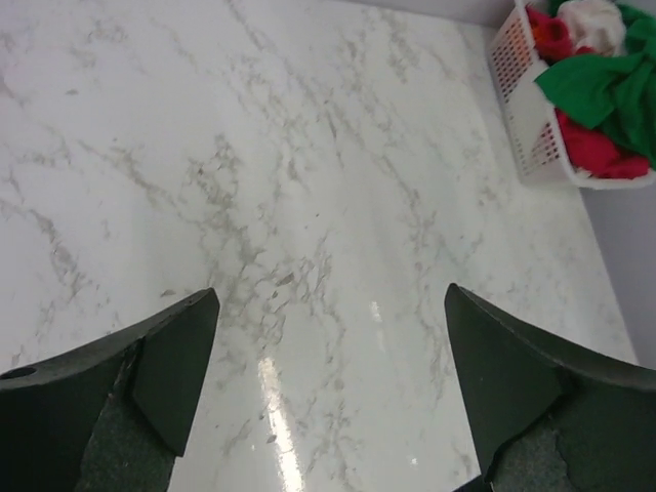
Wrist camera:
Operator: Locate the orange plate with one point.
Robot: not in the image
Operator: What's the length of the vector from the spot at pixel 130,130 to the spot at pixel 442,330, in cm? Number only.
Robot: 45.0
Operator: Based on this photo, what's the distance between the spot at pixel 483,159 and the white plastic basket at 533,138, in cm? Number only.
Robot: 8.5
